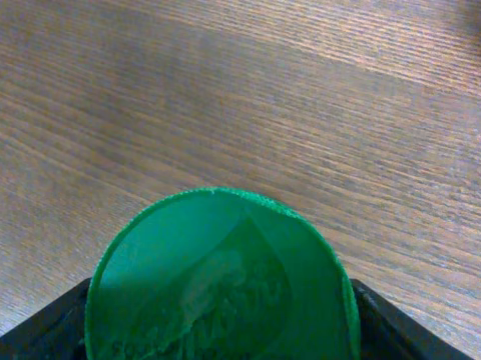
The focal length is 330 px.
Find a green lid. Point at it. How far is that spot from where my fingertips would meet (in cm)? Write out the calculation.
Where the fingertips would meet: at (216, 298), depth ≈ 9.5 cm
Green lid: at (221, 285), depth ≈ 7.6 cm
Forward = object depth - fingertip depth = 7.6 - 9.5 = -1.9 cm
Right of the fingertips ≈ 0.1 cm
Down from the fingertips ≈ -1.0 cm
Straight-line distance = sqrt(forward^2 + right^2 + down^2) = sqrt((-1.9)^2 + 0.1^2 + (-1.0)^2) = 2.1 cm
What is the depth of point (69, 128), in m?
0.188
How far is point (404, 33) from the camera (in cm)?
16.8
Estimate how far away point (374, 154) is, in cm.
15.9
